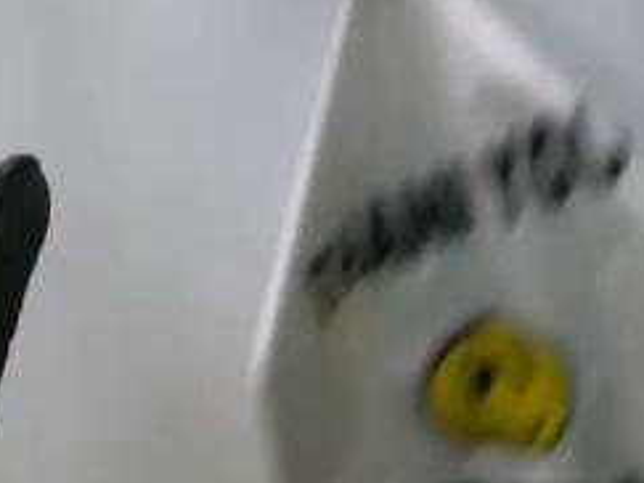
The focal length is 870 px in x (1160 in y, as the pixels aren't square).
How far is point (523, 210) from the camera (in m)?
0.46
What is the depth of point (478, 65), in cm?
46.9
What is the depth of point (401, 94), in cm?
51.3
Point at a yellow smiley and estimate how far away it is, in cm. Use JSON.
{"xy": [499, 388], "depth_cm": 50.9}
